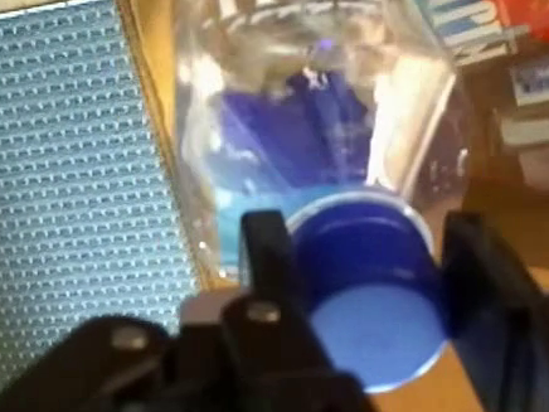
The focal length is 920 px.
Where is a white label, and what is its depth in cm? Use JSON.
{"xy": [544, 77], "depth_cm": 45.5}
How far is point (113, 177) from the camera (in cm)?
161.8
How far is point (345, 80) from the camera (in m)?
0.20
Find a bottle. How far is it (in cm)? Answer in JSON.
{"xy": [315, 121], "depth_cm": 20.0}
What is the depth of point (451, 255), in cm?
16.3
